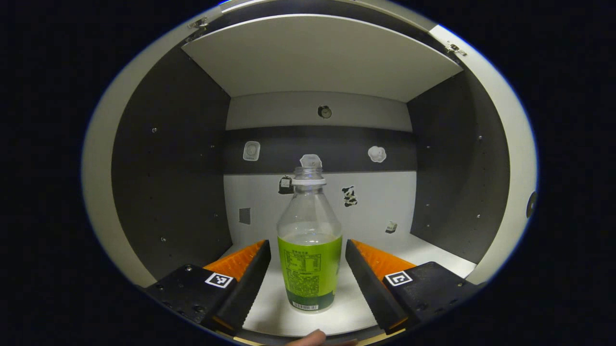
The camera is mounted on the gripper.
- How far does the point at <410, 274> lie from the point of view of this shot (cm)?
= 6.3
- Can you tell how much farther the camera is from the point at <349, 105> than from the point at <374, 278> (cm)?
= 24.9
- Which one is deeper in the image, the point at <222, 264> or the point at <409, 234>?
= point at <409, 234>
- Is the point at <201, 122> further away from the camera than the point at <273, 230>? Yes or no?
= No
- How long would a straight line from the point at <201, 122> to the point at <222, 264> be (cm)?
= 25.4
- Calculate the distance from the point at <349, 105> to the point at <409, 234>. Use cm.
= 42.7
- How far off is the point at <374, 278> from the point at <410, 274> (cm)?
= 2.6
